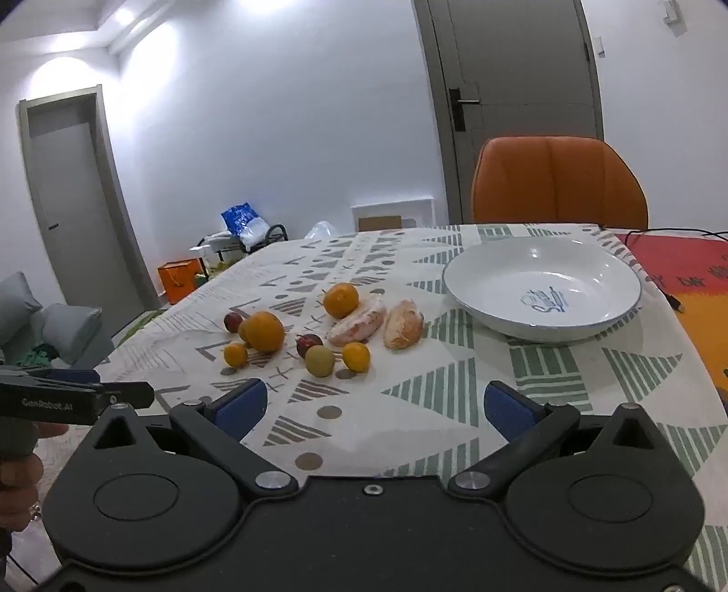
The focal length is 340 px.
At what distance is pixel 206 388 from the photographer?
0.956ft

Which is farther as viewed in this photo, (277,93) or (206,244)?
(206,244)

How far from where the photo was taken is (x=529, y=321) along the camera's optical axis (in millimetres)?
294

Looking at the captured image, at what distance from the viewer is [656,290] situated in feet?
0.864

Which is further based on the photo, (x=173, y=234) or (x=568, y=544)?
(x=173, y=234)

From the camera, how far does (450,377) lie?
257mm

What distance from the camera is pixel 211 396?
0.918 feet

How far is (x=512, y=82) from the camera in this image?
4.362 ft

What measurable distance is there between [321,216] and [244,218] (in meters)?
0.491

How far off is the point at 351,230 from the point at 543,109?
1.266 meters

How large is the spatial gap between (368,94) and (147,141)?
5.872 feet

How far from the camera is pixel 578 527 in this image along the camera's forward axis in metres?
0.038

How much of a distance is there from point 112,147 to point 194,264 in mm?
1274

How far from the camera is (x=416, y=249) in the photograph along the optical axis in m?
0.511

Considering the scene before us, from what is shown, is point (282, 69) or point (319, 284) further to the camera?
point (282, 69)

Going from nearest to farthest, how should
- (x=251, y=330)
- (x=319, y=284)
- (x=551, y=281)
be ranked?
1. (x=251, y=330)
2. (x=551, y=281)
3. (x=319, y=284)

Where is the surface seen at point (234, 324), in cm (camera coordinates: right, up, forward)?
(-16.5, -2.7, 38.1)

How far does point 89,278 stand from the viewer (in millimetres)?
1938

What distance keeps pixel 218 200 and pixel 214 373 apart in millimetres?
2126

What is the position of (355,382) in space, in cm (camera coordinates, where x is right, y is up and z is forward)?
(-1.5, -6.7, 27.3)

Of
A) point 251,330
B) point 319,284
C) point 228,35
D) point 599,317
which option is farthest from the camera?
point 228,35

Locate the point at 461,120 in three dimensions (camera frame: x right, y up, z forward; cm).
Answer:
(44.2, 90.6, 150.3)

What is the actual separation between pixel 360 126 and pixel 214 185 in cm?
109.4
